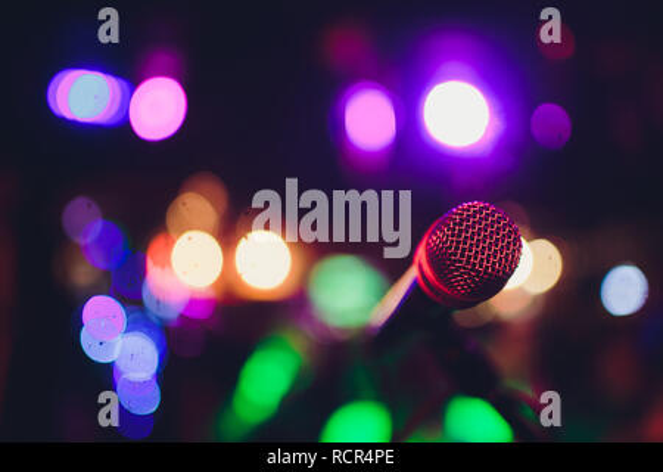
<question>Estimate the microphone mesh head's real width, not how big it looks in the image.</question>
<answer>My estimate is 5.2 cm.</answer>
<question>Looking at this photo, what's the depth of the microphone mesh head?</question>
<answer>32.9 cm from the camera.</answer>
